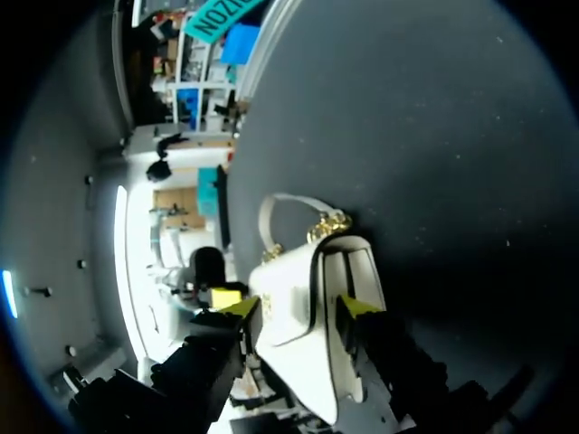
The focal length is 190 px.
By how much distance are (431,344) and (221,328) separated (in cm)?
11.9

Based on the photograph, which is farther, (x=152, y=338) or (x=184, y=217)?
(x=184, y=217)

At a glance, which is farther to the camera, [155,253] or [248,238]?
[155,253]

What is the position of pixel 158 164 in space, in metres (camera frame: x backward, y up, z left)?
(-2.361, 0.975, 2.242)

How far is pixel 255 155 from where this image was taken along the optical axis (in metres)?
0.377

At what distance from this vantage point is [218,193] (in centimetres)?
136.6

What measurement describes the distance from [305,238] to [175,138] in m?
3.527

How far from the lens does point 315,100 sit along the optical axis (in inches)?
6.76

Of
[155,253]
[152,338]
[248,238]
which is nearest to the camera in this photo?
[248,238]

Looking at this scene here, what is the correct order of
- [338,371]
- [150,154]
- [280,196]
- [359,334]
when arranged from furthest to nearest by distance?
[150,154] > [280,196] > [338,371] > [359,334]

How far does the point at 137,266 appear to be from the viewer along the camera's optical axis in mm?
2229

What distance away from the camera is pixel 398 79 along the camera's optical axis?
0.281 ft

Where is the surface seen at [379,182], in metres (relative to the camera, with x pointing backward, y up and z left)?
(-0.118, 0.029, -0.053)

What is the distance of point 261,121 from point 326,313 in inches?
14.08

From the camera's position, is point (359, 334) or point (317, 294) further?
point (317, 294)

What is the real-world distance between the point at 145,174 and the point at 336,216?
3961 mm

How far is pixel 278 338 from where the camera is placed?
0.487ft

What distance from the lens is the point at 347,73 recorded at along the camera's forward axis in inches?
4.88

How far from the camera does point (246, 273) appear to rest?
1.806ft

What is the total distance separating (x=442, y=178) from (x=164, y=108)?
4184 millimetres

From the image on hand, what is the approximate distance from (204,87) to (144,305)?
326.1 centimetres

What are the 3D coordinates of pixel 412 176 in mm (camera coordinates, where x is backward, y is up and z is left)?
(-95, 28, -65)

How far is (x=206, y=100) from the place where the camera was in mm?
2395
